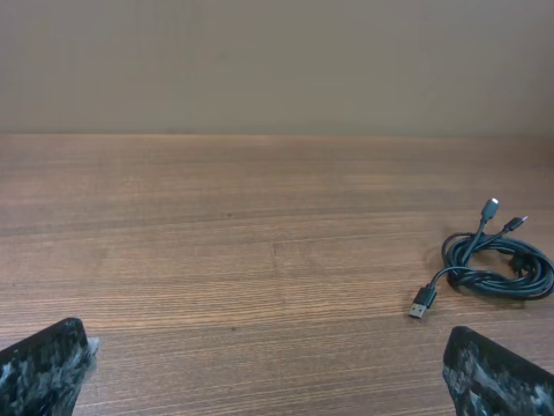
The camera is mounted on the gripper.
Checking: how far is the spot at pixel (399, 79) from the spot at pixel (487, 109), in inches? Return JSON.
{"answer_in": 7.5}
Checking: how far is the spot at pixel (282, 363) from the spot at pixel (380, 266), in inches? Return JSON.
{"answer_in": 6.0}
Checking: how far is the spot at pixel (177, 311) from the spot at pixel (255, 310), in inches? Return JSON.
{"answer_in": 2.6}
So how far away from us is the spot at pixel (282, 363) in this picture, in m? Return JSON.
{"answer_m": 0.278}
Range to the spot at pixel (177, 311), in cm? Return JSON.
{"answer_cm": 30.9}
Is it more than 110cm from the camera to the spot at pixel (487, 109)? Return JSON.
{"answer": false}
